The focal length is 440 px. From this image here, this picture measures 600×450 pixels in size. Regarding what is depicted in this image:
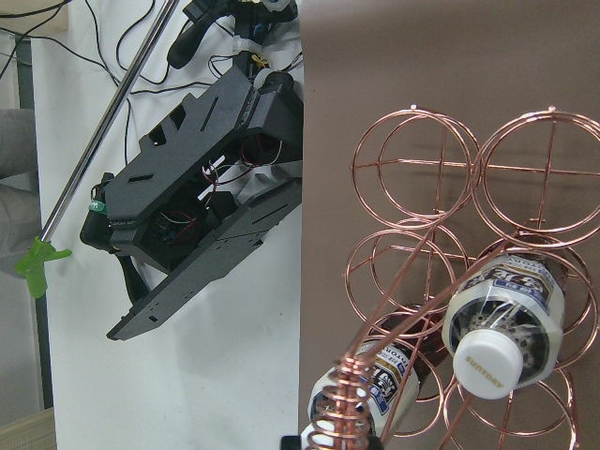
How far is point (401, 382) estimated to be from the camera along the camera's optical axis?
0.33m

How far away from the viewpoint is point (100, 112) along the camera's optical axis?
0.80m

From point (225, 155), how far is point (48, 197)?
49.3 centimetres

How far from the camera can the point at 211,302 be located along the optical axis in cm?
71.4

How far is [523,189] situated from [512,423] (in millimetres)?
225

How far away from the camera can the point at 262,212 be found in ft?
1.71

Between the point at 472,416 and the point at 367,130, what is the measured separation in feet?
1.02

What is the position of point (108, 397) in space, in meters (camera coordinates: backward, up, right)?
(-0.866, -0.338, -0.383)

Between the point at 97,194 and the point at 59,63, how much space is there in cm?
34.0

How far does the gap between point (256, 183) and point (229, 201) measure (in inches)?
2.16

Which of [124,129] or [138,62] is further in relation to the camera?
[124,129]

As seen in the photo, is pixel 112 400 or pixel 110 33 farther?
pixel 112 400

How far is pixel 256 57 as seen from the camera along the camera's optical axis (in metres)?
0.60

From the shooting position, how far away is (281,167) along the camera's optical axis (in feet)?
2.05

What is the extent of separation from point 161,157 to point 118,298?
15.76 inches

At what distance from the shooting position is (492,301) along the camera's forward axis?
0.857 ft

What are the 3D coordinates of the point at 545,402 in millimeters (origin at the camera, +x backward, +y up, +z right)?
(-404, -163, 228)

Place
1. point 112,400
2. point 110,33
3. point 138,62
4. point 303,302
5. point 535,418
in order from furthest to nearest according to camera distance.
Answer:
point 112,400
point 110,33
point 138,62
point 303,302
point 535,418

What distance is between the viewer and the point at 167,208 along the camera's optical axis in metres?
0.57

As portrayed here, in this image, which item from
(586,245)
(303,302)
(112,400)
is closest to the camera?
(586,245)

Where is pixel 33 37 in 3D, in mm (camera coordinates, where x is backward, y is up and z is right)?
(-808, 356, -498)

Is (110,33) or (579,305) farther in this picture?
(110,33)

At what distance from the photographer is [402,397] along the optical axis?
0.32m
